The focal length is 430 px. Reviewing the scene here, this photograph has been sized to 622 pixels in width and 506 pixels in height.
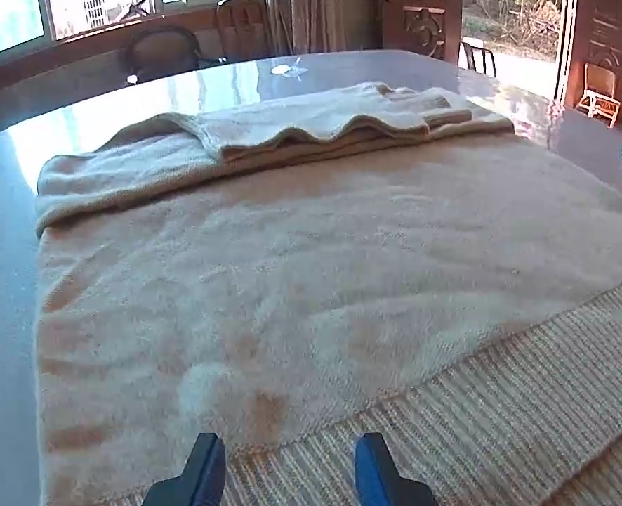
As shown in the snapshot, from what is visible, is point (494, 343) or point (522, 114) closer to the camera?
point (494, 343)

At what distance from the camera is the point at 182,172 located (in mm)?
324

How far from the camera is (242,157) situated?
0.337 meters

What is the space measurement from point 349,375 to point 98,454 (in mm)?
113

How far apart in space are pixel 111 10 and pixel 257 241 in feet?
9.849

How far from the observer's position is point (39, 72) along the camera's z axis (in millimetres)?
2177

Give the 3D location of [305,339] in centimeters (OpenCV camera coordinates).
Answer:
(-0.3, 4.1, 20.0)

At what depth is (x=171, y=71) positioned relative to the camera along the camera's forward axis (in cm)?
246.0

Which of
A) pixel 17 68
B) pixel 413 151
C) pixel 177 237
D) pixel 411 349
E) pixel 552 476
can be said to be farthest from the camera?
pixel 17 68

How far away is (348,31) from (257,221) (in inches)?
122.79

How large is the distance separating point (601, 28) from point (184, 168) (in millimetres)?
5228

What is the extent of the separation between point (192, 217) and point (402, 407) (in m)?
0.194

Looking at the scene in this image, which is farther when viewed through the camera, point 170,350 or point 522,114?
point 522,114

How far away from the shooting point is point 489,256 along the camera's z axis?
10.01 inches

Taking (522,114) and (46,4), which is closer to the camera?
(522,114)

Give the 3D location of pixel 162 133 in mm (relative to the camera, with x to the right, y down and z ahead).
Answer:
(-154, -131, 430)

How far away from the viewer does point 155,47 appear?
2385 millimetres

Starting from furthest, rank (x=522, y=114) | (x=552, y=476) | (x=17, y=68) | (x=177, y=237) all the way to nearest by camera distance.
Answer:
(x=17, y=68)
(x=522, y=114)
(x=177, y=237)
(x=552, y=476)

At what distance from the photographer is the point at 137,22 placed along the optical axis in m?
2.364

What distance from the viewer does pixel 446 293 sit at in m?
0.226

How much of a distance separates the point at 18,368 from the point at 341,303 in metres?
0.182

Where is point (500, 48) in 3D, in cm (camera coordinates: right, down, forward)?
(187.2, -210.8, 369.6)

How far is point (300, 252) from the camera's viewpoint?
256mm
